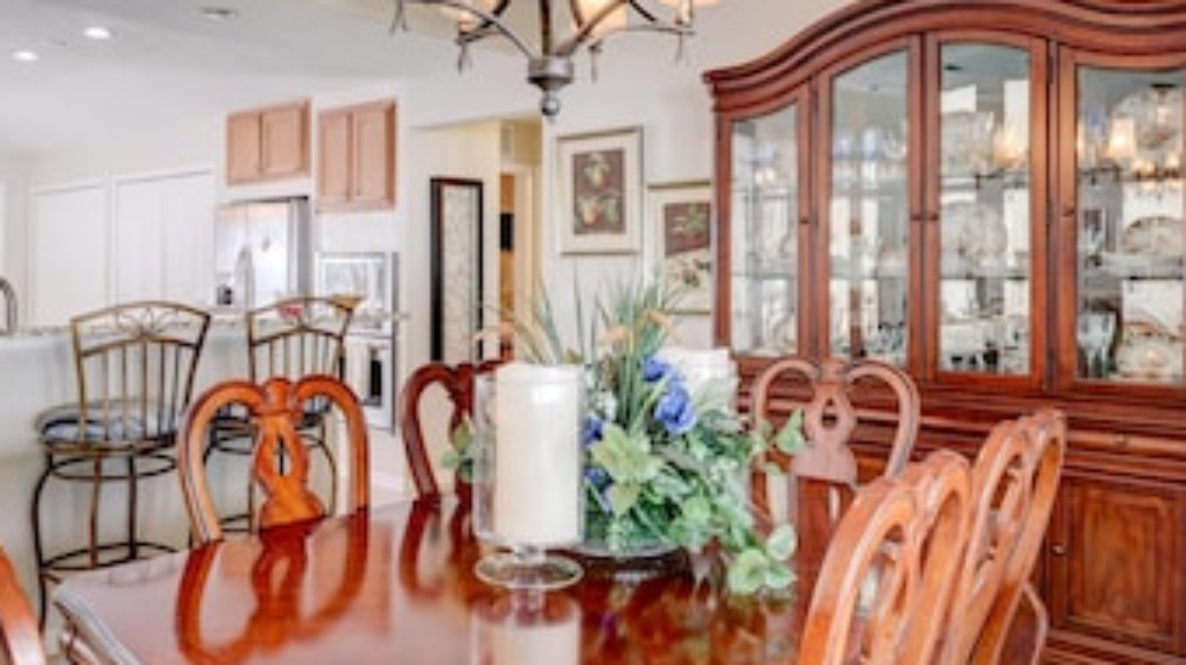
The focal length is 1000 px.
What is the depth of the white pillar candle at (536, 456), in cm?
153.7
